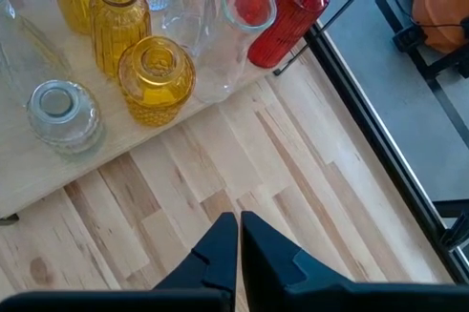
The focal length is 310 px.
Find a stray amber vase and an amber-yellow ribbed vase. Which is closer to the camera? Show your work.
Stray amber vase: pixel (157, 74), depth: about 27.0 cm
Amber-yellow ribbed vase: pixel (80, 17), depth: about 32.4 cm
Depths: 27.0 < 32.4
Answer: stray amber vase
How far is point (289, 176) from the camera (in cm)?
43.8
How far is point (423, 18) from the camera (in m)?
1.529
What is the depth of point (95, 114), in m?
0.274
